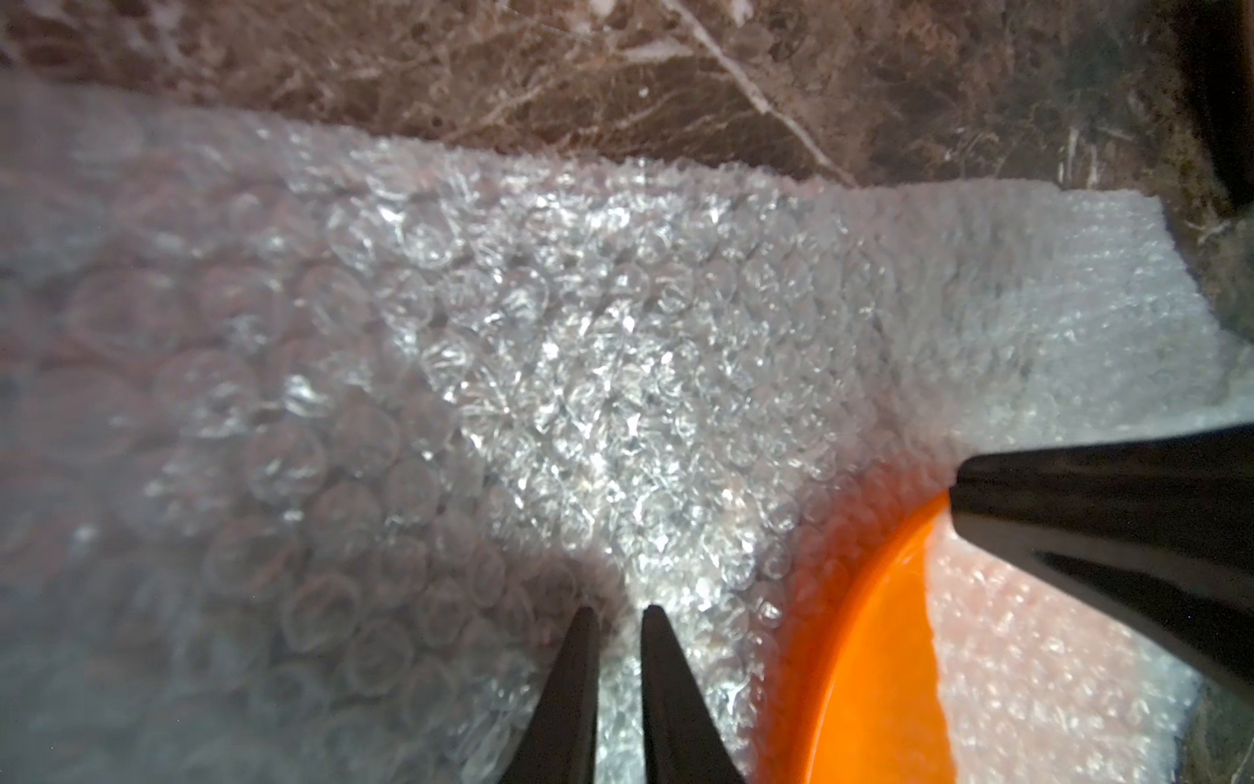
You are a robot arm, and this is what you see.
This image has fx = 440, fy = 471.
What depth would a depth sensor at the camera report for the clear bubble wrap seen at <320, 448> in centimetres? 8.2
